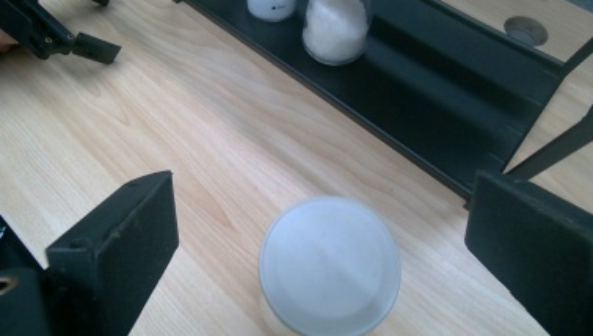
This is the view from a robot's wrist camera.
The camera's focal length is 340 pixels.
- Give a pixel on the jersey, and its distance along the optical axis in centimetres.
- This photo doesn't show any jersey.
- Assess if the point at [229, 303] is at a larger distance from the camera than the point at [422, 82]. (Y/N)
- N.
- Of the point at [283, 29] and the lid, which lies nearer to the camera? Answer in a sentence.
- Checking the point at [283, 29] against the lid, the one with less depth is the lid.
